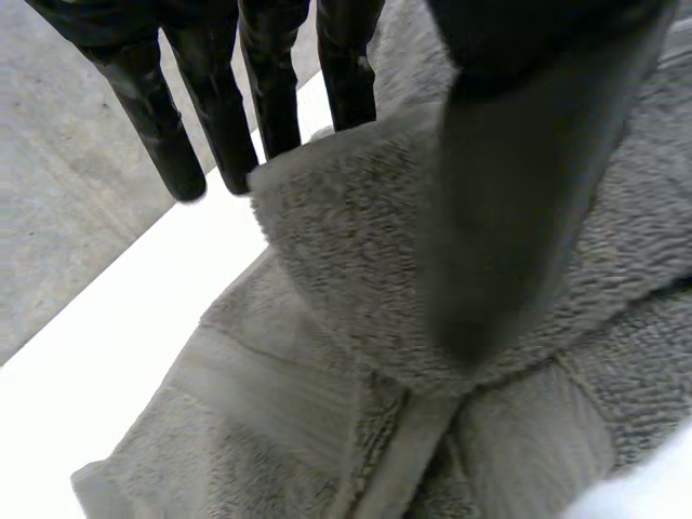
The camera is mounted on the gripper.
Prompt: Can you tell how far the surface at column 93, row 248 is from the camera?
Response: 0.546m

Prompt: Can you tell how far the surface at column 55, row 215 is from the camera?
Response: 0.517m

Prompt: Can you tell how far the surface at column 100, row 362 is from the camera?
Response: 0.382m

Prompt: Can you tell how far the surface at column 157, row 254 is from the camera?
Response: 0.501m

Prompt: Can you tell how far the surface at column 44, row 302 is from the camera?
Response: 0.510m

Prompt: Can you tell how far the surface at column 75, row 173 is from the camera?
Response: 0.530m

Prompt: How far is the surface at column 44, row 302 away from the surface at column 75, row 173?
Response: 0.164m

Prompt: How far away does the surface at column 7, row 295 sit from the point where this was shot?
Response: 0.485m

